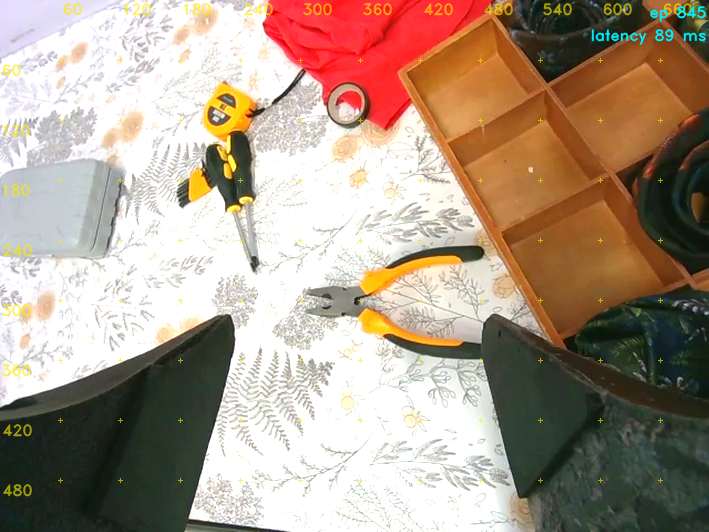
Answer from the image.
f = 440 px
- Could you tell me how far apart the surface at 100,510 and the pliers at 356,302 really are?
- 312 millimetres
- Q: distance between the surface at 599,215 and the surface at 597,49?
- 119 millimetres
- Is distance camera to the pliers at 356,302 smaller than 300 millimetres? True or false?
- false
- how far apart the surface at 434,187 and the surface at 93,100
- 546 millimetres
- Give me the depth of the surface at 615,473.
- 72 millimetres
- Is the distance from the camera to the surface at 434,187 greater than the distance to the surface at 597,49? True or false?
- true
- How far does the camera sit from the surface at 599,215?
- 329 millimetres
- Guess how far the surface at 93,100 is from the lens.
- 630 millimetres
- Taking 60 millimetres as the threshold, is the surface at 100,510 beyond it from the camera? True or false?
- true
